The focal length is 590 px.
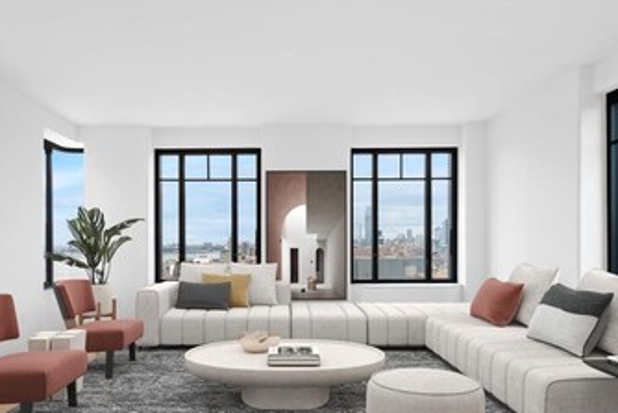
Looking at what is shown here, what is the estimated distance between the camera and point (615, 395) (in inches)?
130

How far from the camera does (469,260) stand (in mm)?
8010

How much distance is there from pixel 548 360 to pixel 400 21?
8.32ft

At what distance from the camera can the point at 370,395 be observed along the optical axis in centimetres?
294

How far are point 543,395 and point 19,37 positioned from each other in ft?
14.7

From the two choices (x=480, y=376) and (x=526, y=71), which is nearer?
(x=480, y=376)

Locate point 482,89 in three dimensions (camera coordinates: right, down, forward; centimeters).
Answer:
(182, -122, 645)

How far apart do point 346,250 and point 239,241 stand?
1.51 meters

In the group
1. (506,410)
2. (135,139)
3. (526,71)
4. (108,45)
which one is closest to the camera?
(506,410)

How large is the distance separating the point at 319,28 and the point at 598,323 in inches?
111

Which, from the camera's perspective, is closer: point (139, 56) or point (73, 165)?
point (139, 56)

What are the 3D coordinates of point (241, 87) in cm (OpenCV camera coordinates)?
(-72, -122, 616)

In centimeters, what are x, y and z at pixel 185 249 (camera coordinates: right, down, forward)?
(-176, 61, 820)

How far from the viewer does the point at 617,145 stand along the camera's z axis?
544cm

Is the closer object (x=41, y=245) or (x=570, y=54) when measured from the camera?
(x=570, y=54)

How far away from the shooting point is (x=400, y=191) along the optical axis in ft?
27.6

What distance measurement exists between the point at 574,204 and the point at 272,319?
3098mm

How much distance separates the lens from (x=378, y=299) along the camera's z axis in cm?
808

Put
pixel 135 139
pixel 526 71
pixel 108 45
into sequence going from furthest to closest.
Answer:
pixel 135 139 > pixel 526 71 > pixel 108 45

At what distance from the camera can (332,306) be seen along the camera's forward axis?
6.86 m

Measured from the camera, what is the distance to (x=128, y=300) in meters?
7.70

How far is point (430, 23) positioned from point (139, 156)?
186 inches

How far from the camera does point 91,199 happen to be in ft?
25.6
